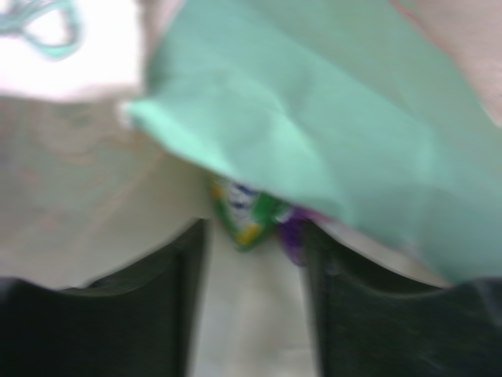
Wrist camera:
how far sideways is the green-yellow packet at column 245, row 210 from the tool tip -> Looks like 6 mm to the left.
